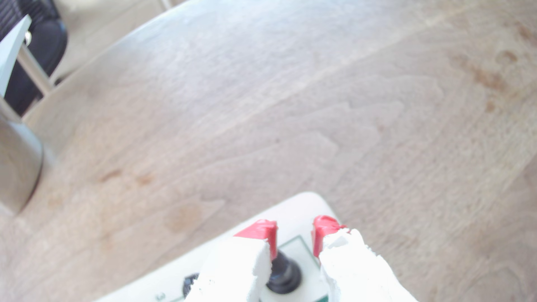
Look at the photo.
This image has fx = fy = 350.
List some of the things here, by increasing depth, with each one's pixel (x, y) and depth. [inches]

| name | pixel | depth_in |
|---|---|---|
| white power strip | [294, 216] | 7.8 |
| black chair | [48, 45] | 37.6 |

